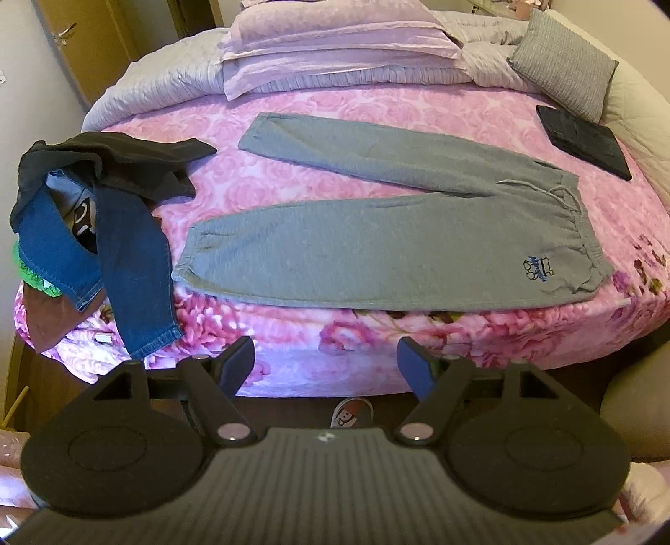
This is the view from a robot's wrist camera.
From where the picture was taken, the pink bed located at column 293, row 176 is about 67.6 cm away.
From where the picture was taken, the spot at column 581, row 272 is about 48.8 cm away.
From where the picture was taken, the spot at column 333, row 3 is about 69.0 cm away.
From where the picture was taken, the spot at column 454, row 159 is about 67.2 cm away.
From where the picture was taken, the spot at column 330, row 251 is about 55.5 cm away.
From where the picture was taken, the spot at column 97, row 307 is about 51.3 cm away.
